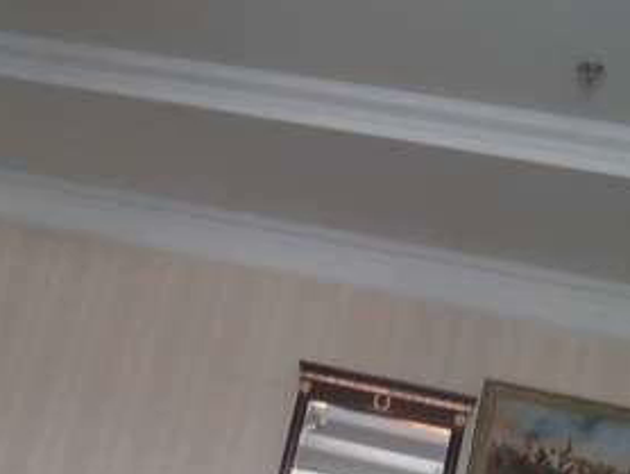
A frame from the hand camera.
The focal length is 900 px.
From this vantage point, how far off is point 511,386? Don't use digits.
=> Three hundred fifty-five centimetres.
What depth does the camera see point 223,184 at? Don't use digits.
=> Three hundred fifty-eight centimetres.
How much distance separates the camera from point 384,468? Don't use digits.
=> Three hundred forty-four centimetres.
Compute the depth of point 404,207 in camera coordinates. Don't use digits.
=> Three hundred forty-two centimetres.
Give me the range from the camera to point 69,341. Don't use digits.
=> Three hundred seventy-three centimetres.
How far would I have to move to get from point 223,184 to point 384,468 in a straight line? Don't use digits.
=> One hundred twenty-eight centimetres.
